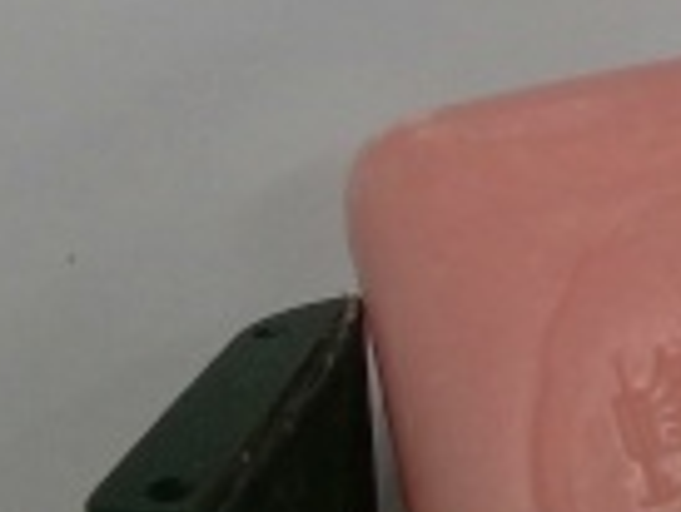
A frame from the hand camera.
Distance of the point at column 678, row 315 relative to the point at column 559, row 171? Give it in centimeters.

1.7

quick check: the point at column 539, row 251 or the point at column 594, row 57 closer to cam?

point at column 539, row 251

How far back from the lens is the point at column 385, row 350? Give it in centimeters.

9.2

What's the distance to the point at column 678, row 315 from the camera position? Give it in centimeters.

8.4

What's the distance to the point at column 559, row 171 from the camera position? Give it in centimeters.

9.2

Give me the range from the camera to the point at column 57, row 380. Give it in centimeters.

12.3

